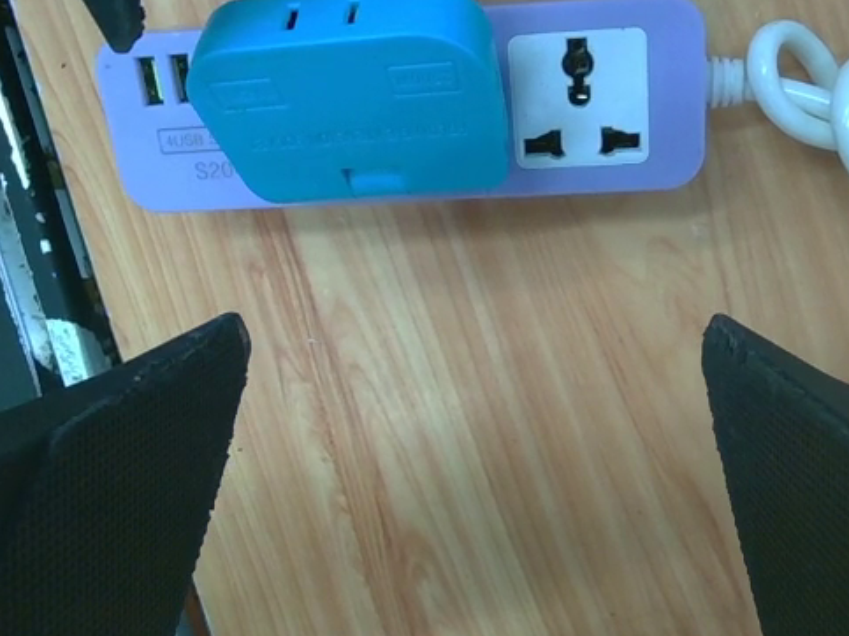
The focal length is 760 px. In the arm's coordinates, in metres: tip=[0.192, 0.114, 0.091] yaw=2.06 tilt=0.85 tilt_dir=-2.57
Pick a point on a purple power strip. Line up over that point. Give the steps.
Purple power strip: at (610, 176)
Spot straight below the gripper: (506, 293)
Offset right in the picture ≈ 0.029 m
Offset up in the picture ≈ 0.033 m
Picture right, in the arm's axes = (cos(yaw), sin(yaw)) = (cos(2.06), sin(2.06)) = (-0.470, 0.883)
Picture up, in the arm's axes = (-sin(yaw), cos(yaw)) = (-0.883, -0.470)
Move = offset right * picture right + offset up * picture up = 0.029 * (-0.470, 0.883) + 0.033 * (-0.883, -0.470) = (-0.043, 0.010) m
New position = tip + move = (0.192, 0.114) + (-0.043, 0.010) = (0.149, 0.124) m
Distance to move = sqrt((-0.043)^2 + 0.010^2) = 0.044 m
Lined up before the move (within 0.02 m)? 0.044 >= 0.02, so no
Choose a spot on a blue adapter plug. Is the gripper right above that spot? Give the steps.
Blue adapter plug: at (350, 90)
Spot straight below the gripper: (506, 293)
Offset right in the picture ≈ -0.025 m
Offset up in the picture ≈ 0.049 m
Picture right, in the arm's axes = (cos(yaw), sin(yaw)) = (cos(2.06), sin(2.06)) = (-0.470, 0.883)
Picture up, in the arm's axes = (-sin(yaw), cos(yaw)) = (-0.883, -0.470)
Move = offset right * picture right + offset up * picture up = -0.025 * (-0.470, 0.883) + 0.049 * (-0.883, -0.470) = (-0.032, -0.045) m
New position = tip + move = (0.192, 0.114) + (-0.032, -0.045) = (0.160, 0.069) m
Distance to move = sqrt((-0.032)^2 + (-0.045)^2) = 0.055 m
Lined up (within 0.02 m)? 0.055 >= 0.02, so no
